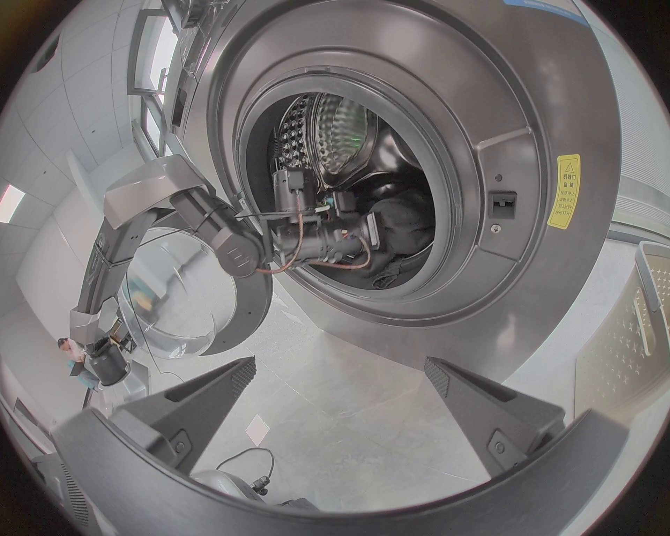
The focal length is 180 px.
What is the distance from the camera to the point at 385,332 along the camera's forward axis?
365mm

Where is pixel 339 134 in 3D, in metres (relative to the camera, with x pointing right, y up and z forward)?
(0.006, 0.343, 0.404)

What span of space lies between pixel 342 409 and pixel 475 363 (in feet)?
1.22

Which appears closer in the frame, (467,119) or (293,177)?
(467,119)

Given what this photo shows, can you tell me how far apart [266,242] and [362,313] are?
24.3 cm

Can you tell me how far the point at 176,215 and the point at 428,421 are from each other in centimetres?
70.9

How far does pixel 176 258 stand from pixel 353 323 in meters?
0.41

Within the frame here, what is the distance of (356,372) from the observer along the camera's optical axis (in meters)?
0.51

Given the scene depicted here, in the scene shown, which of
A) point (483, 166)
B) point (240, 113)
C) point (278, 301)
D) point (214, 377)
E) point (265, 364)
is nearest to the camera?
point (214, 377)

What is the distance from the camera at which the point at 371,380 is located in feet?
1.54

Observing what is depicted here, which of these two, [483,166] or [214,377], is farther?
[483,166]

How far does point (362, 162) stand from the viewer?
0.42 meters

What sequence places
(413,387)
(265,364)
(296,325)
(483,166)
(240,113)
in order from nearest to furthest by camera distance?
(483,166) < (240,113) < (413,387) < (265,364) < (296,325)

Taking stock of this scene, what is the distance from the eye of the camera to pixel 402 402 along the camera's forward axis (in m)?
0.39

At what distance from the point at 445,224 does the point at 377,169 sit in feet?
1.10

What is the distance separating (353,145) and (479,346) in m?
0.49

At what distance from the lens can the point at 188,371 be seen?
794 mm

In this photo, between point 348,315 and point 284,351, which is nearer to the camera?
point 348,315

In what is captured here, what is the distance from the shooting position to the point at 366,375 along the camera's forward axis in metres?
0.49

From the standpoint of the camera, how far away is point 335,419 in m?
0.41

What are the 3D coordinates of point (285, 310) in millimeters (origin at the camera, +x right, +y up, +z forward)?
(-255, -211, 873)

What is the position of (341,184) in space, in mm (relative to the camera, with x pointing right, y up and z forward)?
(13, 249, 510)

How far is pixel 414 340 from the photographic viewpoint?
0.32 m
